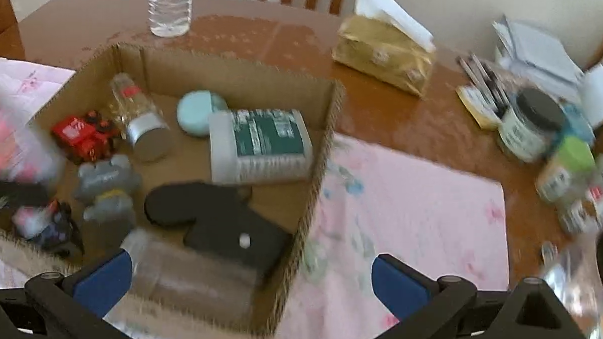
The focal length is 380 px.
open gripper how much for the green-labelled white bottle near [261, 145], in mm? 83
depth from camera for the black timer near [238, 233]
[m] 0.268
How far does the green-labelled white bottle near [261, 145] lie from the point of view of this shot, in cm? 29.7
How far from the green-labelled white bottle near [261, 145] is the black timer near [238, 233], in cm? 7.3
